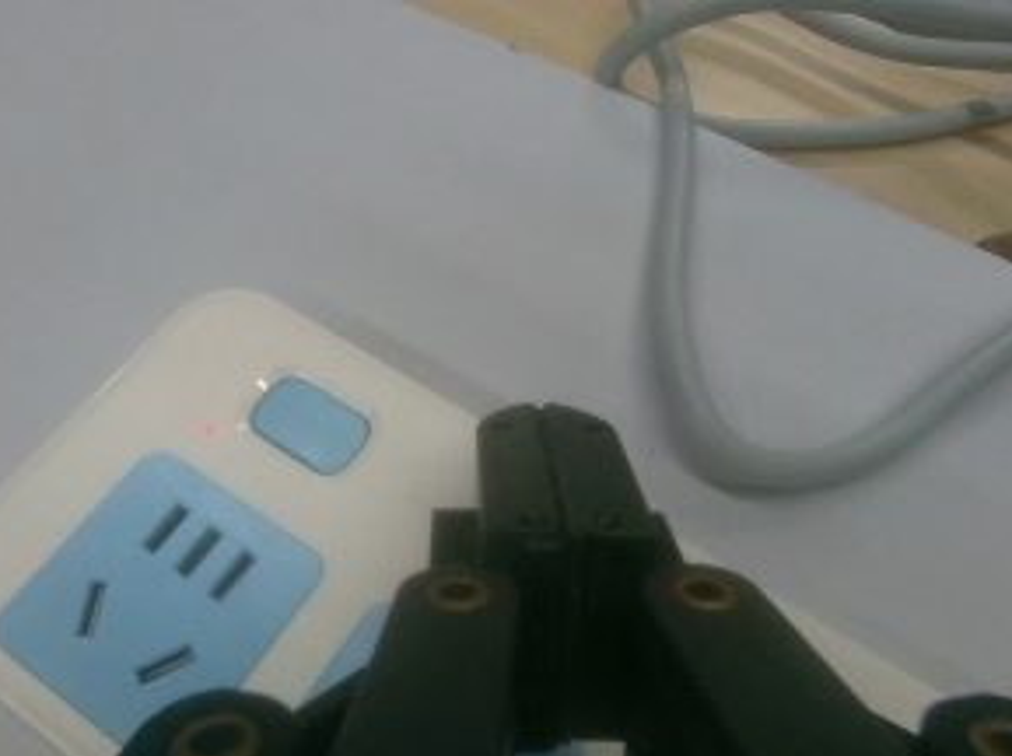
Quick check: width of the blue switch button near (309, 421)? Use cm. Roughly 1.2 cm.
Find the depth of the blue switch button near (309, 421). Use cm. Roughly 11.9 cm.
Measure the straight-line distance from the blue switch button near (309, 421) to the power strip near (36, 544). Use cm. Roughly 4.3 cm.
